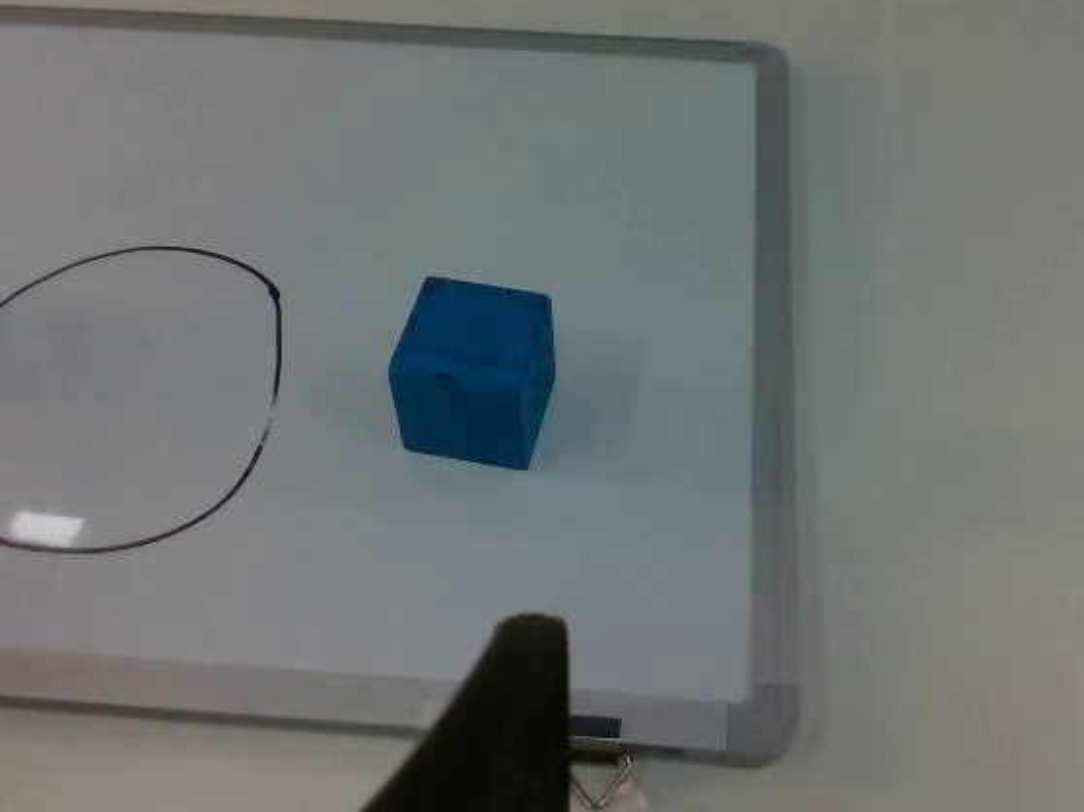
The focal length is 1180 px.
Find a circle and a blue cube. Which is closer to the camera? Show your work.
Circle: pixel (140, 354), depth ≈ 49.9 cm
Blue cube: pixel (473, 370), depth ≈ 42.5 cm
Compare the depths: 42.5 < 49.9
Closer to the camera: blue cube
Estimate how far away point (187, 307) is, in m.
0.52
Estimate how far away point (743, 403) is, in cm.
48.3
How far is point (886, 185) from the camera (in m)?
0.57
